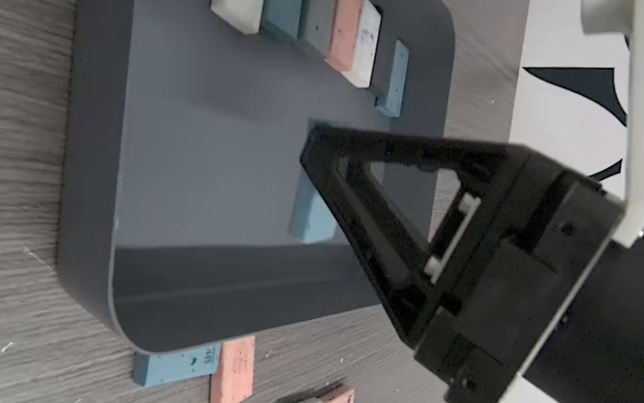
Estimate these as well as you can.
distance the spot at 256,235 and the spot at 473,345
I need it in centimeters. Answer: Approximately 16.7 cm.
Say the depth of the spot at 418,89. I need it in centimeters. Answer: 40.4 cm from the camera.
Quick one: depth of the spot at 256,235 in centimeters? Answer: The depth is 29.3 cm.
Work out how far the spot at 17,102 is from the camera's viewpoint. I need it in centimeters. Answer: It's roughly 18.0 cm from the lens.
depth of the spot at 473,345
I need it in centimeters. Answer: That's 14.5 cm.
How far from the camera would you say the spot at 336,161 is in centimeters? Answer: Estimated at 19.0 cm.
